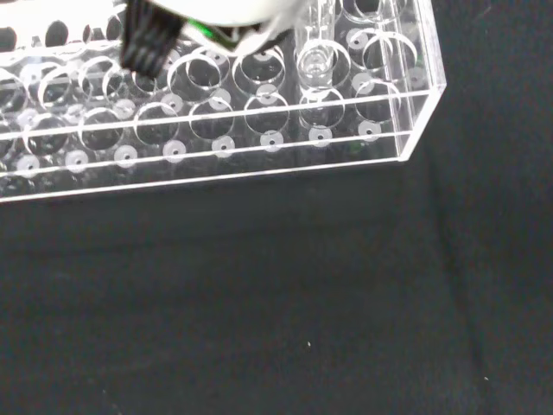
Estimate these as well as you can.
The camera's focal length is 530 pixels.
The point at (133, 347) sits 23.8 centimetres from the camera.
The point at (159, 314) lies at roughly 24.1 centimetres from the camera.
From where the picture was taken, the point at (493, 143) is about 25.4 centimetres away.
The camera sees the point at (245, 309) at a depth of 23.9 centimetres.
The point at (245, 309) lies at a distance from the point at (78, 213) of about 9.4 centimetres.
